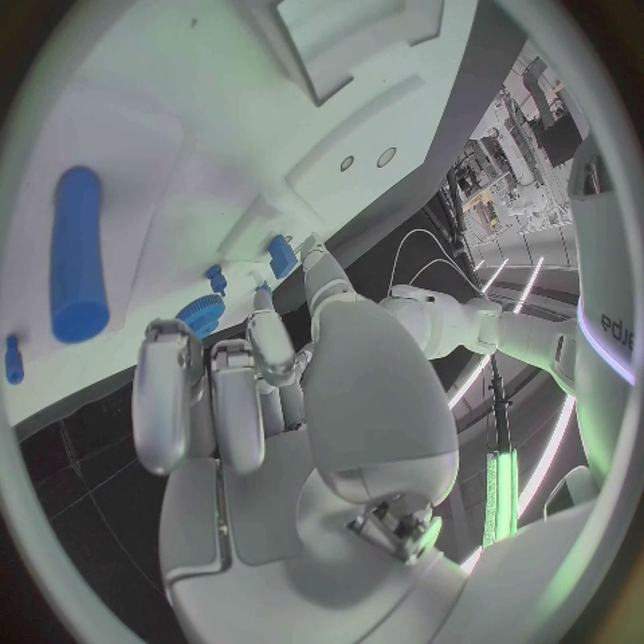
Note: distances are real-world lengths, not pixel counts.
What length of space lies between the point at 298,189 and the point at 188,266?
0.305ft

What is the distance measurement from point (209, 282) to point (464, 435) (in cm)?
357.8

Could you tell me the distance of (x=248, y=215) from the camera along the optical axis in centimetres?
11.3

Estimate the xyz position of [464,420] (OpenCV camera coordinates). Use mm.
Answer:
(2589, 1383, 2351)

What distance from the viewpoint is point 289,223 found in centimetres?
15.0

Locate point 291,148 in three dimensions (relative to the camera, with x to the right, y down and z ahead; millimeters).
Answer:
(-15, -82, 87)

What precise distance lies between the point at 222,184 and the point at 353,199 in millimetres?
149

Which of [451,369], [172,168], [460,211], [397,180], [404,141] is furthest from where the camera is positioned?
[451,369]

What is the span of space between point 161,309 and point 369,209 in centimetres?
29.2

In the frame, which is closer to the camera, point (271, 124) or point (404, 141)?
point (271, 124)

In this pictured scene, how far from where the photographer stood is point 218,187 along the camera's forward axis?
7.9 cm

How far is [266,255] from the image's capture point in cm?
17.0

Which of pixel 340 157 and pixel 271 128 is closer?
pixel 271 128

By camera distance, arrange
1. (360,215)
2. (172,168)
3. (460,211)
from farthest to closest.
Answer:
(460,211), (360,215), (172,168)

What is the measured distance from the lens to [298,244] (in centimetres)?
19.6

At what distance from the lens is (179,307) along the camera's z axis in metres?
0.15

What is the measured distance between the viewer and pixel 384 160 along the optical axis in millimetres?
137

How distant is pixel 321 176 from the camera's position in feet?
0.38

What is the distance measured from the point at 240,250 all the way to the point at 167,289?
6.6 cm

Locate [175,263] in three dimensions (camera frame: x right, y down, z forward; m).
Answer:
(-0.097, -0.032, 0.100)

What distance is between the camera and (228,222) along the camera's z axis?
0.355 ft

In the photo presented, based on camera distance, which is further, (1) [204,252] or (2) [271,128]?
(1) [204,252]

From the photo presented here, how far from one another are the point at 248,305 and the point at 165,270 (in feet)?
0.67
